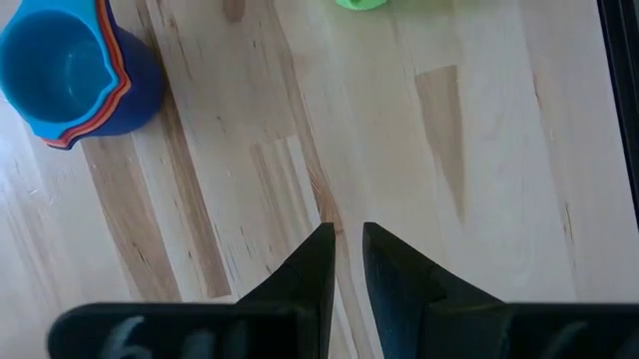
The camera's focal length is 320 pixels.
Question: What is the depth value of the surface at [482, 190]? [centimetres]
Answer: About 25.1 centimetres

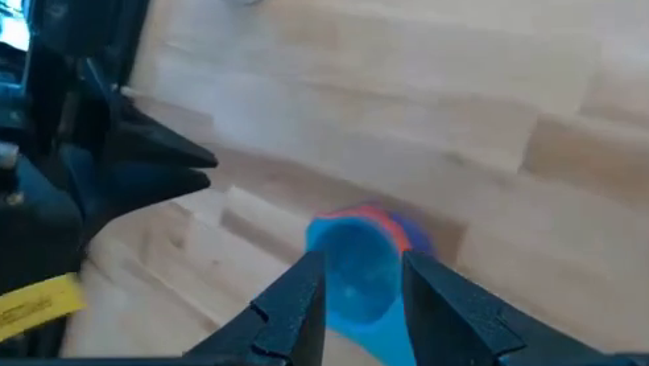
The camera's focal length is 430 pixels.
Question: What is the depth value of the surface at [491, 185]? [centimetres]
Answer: About 28.6 centimetres

